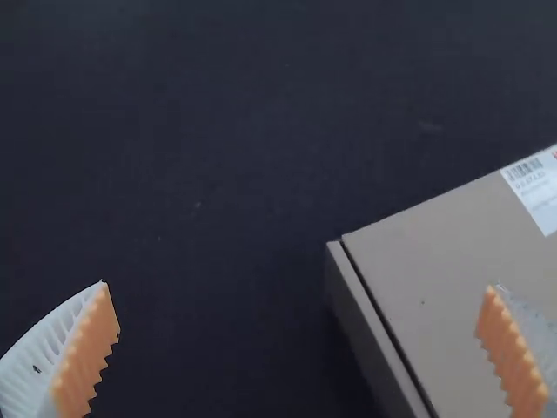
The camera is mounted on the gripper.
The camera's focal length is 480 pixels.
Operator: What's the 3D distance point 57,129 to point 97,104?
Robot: 44mm
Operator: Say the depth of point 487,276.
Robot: 202mm
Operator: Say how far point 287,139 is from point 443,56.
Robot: 169mm
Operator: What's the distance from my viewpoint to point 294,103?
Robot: 370mm
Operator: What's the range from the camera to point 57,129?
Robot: 374mm
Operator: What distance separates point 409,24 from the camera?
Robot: 416mm
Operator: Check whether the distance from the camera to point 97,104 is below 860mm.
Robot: yep
